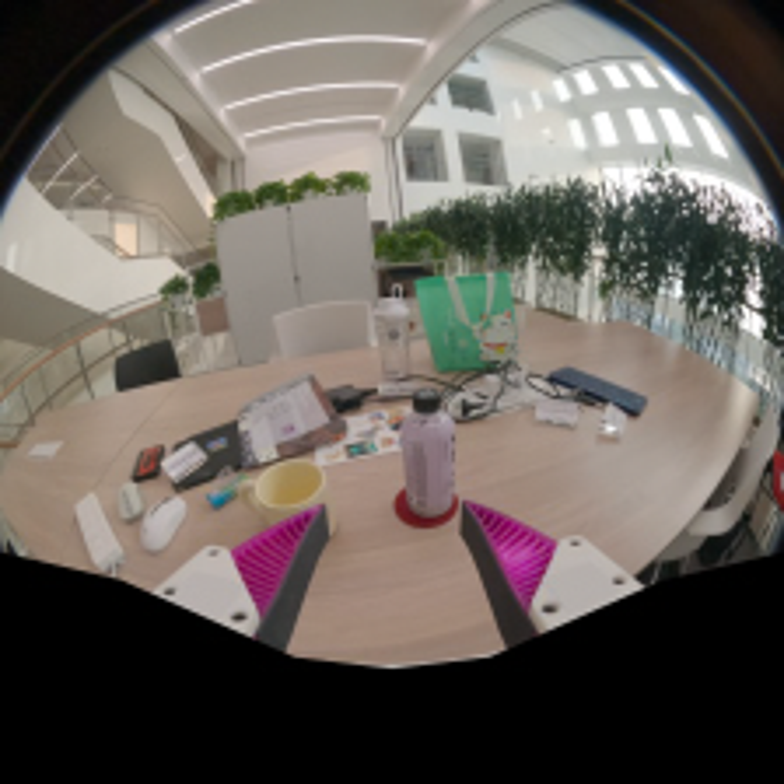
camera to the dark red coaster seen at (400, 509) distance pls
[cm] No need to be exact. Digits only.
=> 40
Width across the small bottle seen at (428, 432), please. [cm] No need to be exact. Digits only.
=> 6
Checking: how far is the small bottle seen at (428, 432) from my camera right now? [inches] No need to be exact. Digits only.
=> 13
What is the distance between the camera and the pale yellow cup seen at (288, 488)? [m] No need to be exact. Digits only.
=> 0.39
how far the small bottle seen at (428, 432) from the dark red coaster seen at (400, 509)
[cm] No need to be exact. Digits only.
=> 14
